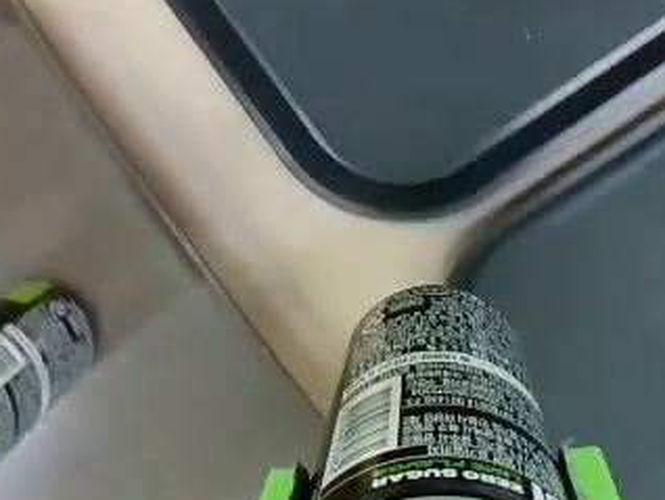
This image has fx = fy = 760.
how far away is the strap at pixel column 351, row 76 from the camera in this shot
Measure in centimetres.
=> I don't see the strap anywhere in the frame.
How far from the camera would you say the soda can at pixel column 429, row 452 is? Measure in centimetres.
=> 14.2 cm
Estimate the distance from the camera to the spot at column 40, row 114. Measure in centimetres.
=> 30.2 cm
